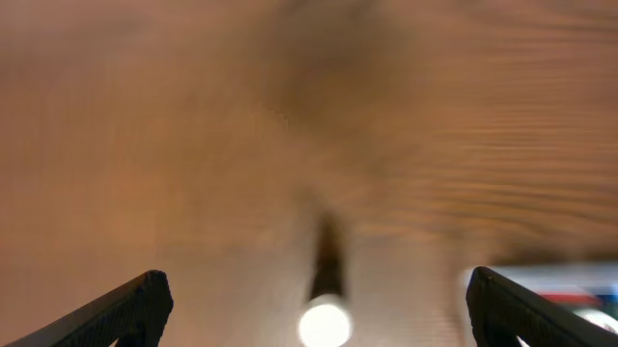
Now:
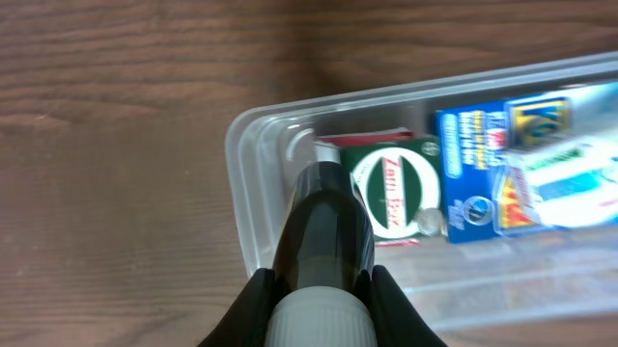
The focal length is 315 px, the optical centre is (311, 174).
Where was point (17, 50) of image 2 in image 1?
[259, 183]
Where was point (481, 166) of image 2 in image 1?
out of view
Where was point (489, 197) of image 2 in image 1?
out of view
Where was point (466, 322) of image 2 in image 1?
out of view
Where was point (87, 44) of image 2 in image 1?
[314, 185]
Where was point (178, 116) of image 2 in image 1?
[378, 249]
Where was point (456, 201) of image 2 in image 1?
out of view
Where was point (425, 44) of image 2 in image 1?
[586, 218]
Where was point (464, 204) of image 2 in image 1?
out of view
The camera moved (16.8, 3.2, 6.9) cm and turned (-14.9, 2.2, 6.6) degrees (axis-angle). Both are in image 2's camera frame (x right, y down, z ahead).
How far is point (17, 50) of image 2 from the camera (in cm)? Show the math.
Same point in image 1: (259, 183)
Lens distortion: small
Without the rotation = (259, 183) rotated by (14.9, -2.2, -6.6) degrees = (242, 107)
Shift in x = 242 − 17 = 225 px
Pixels from centre = 242 − 311 = -69 px
Depth = (focal length × move right − pixels from centre × move ahead) / shift = (315 × 16.8 − (-69) × 6.9) / 225 = (5292 − (-476.1)) / 225 = 5768.1 / 225 = 25.6 cm
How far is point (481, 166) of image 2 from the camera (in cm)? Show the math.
Same point in image 1: out of view, so can't triangulate
Estimated depth ≈ 22.2 cm
